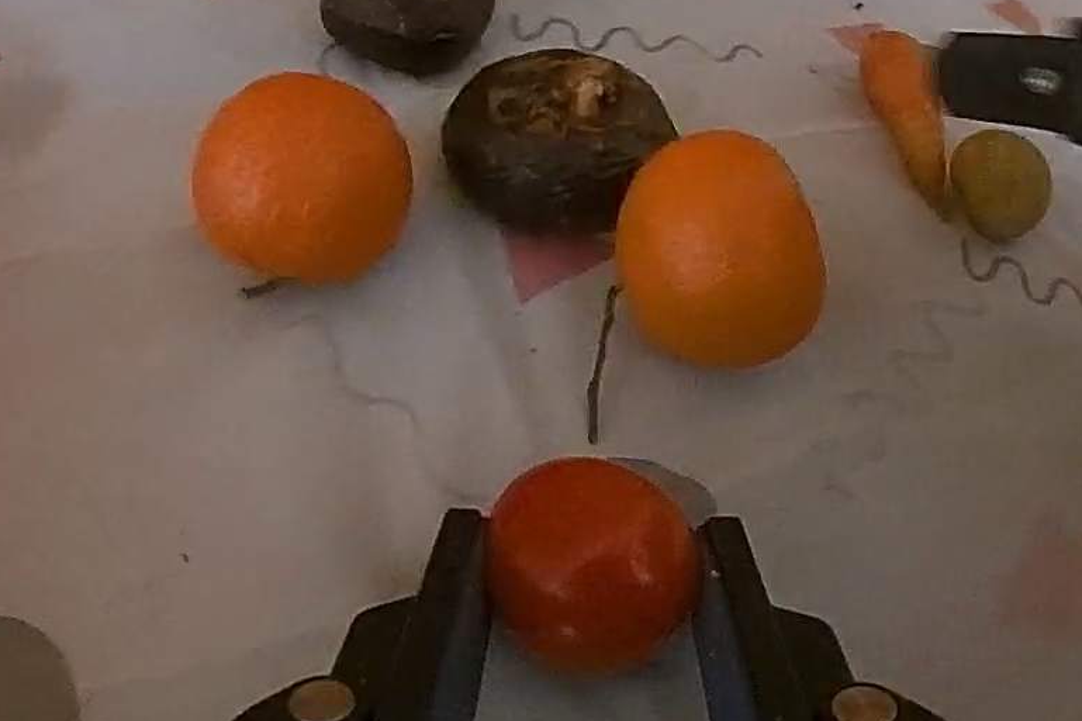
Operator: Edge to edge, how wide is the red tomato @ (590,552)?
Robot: 29 mm
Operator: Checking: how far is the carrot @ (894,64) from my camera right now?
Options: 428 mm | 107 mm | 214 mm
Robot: 214 mm
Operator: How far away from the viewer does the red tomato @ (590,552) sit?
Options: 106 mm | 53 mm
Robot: 106 mm
